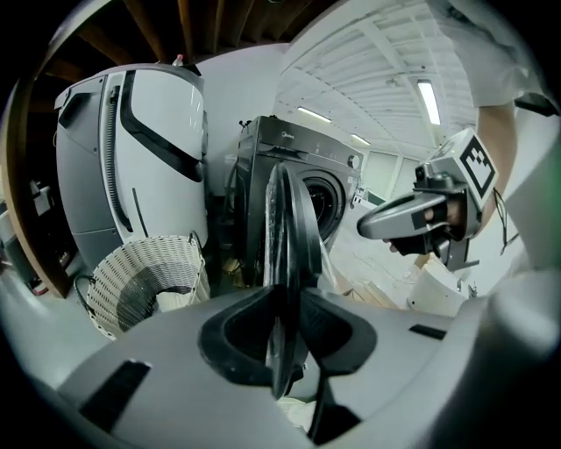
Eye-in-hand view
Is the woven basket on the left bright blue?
No, the woven basket is a pale cream or white colour.
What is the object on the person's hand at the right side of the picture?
It is a hand-held gripper device with a black-and-white square marker on it.
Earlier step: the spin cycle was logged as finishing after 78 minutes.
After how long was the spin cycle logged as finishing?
78 minutes
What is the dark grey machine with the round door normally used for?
Washing or drying clothes
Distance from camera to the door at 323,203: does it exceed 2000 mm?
No.
